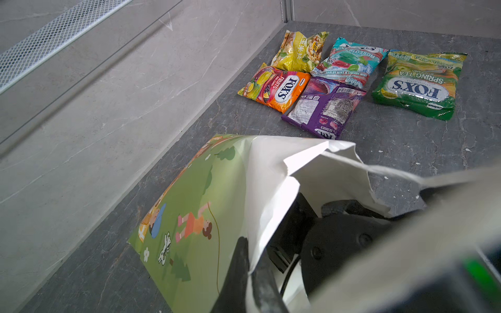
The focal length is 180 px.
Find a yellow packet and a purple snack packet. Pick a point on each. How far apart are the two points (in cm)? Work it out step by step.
Yellow packet: pixel (298, 56), depth ≈ 48.4 cm
Purple snack packet: pixel (321, 113), depth ≈ 38.1 cm
Offset across the image ≈ 16.7 cm
Depth offset = 48.4 − 38.1 = 10.3 cm
Straight-line distance = √(offset across the image² + depth offset²) = √(16.7² + 10.3²) = 19.6 cm
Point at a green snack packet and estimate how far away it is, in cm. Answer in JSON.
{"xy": [418, 84], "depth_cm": 35.9}
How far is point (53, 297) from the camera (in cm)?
37.0
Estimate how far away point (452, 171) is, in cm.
29.0
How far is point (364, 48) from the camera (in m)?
0.451
